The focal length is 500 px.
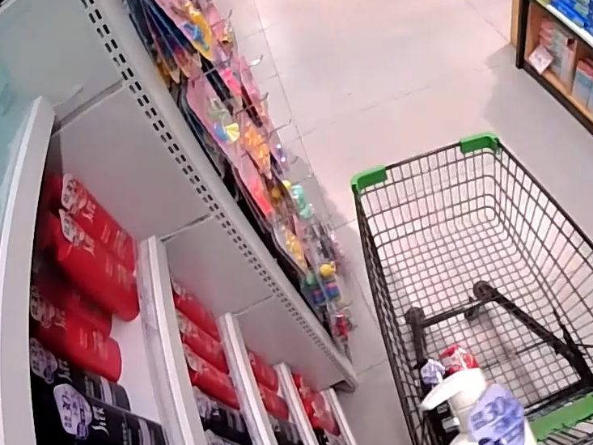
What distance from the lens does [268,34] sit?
10.486 feet

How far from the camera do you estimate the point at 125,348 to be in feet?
2.348

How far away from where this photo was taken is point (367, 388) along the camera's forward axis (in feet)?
5.383

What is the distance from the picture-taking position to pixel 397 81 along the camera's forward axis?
8.114 feet

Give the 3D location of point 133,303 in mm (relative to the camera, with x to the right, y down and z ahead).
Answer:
(-247, 101, 702)

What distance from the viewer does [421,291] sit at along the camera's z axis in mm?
1225

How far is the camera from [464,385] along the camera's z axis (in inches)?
13.14

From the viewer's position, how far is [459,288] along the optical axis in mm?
1205

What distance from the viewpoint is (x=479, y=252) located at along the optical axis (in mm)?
1212

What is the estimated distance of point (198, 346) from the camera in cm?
85.2
